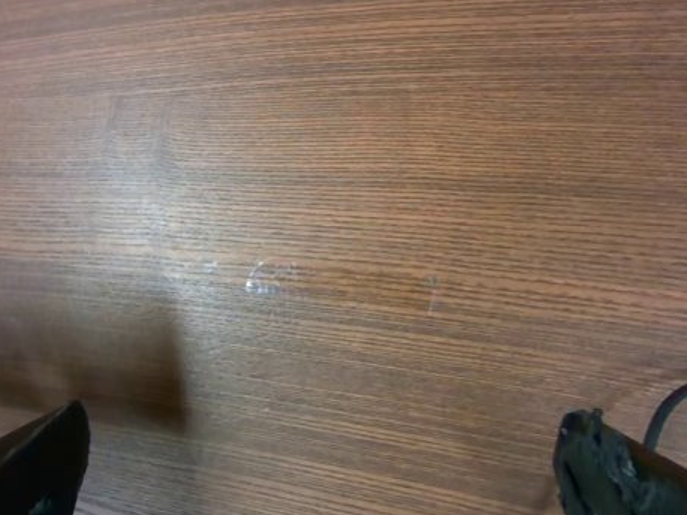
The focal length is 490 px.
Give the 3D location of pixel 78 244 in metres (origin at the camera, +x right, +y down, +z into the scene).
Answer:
(-0.149, -0.007, 0.266)

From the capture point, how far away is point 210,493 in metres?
0.230

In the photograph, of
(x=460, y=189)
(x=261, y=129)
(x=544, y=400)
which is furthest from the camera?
(x=261, y=129)

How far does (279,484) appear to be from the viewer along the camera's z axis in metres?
0.224

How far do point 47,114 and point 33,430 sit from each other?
0.271 metres

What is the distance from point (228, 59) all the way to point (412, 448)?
22.1cm

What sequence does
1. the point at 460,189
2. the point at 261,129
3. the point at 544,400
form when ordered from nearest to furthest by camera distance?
the point at 544,400 → the point at 460,189 → the point at 261,129

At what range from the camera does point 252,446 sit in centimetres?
22.9

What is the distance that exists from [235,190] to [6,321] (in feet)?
0.508

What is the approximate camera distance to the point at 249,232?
24.6 centimetres

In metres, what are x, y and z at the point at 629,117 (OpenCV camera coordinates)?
(0.126, -0.062, 0.219)

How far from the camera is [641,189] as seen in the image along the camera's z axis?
0.213 metres

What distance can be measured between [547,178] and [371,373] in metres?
0.118

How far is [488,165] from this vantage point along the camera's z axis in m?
0.228

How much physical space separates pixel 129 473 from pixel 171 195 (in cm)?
14.5

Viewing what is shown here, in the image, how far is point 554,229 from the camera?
218mm

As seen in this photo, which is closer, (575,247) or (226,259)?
(575,247)

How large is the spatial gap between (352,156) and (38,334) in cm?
19.9

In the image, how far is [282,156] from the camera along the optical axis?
24.9cm

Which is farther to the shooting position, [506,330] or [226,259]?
[226,259]

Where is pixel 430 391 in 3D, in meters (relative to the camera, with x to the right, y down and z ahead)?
(0.038, 0.059, 0.217)

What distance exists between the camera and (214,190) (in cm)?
25.4

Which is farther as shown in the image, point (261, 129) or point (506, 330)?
point (261, 129)
